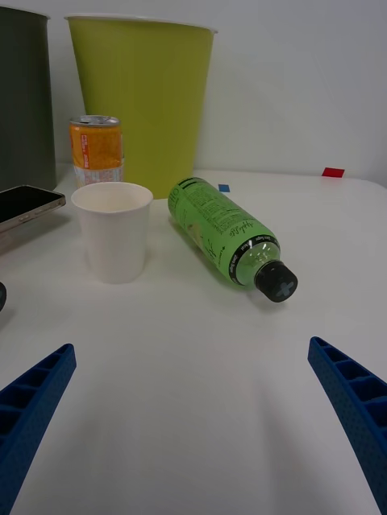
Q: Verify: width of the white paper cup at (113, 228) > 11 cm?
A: Nope
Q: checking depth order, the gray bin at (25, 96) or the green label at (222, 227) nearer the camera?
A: green label
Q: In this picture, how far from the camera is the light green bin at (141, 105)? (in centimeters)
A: 41.1
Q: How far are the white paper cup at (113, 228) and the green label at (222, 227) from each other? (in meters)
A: 0.104
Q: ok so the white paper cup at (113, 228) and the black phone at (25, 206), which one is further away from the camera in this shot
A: black phone
